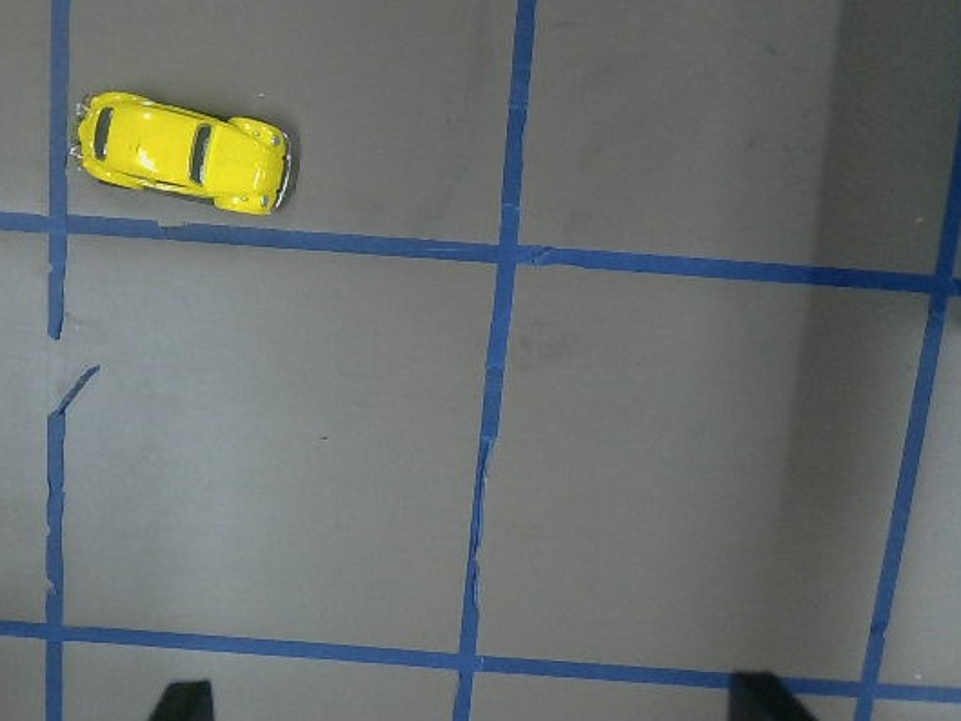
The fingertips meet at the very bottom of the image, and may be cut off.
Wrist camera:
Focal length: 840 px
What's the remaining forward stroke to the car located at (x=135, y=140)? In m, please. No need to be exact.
0.28 metres
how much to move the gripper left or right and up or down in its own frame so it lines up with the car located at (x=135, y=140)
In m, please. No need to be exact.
left: 0.15 metres, up: 0.16 metres
